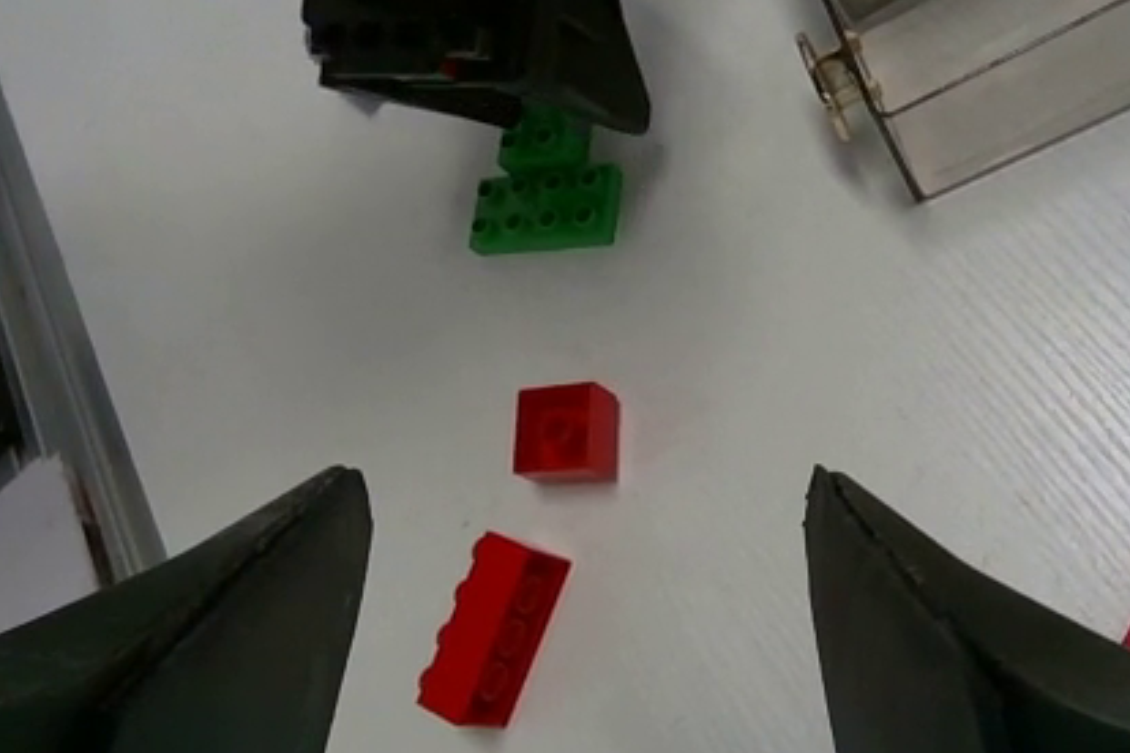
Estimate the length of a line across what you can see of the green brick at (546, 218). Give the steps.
True size ≈ 3.0 cm
Edge pixels: (542, 175), (549, 248)
Size in the image = sqrt((549 - 542)^2 + (248 - 175)^2) = 73 px
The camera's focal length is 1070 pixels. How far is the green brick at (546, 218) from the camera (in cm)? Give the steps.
Distance from the camera = focal length * true size / size in the image = 1070 * 3.0 / 73 = 44.0 cm
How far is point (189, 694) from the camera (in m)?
0.091
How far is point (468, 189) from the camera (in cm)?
46.4
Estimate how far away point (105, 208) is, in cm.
57.7
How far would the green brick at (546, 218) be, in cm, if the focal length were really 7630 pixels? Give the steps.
Distance from the camera = focal length * true size / size in the image = 7630 * 3.0 / 73 = 313.6 cm
